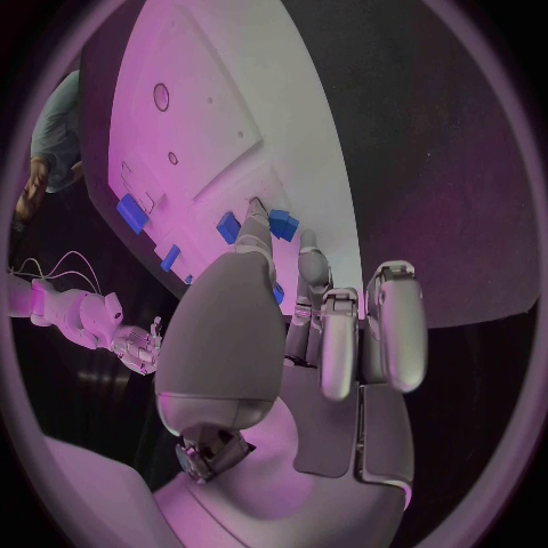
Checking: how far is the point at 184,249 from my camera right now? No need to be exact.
24 cm
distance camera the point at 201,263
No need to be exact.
26 cm
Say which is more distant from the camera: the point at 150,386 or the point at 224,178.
the point at 150,386
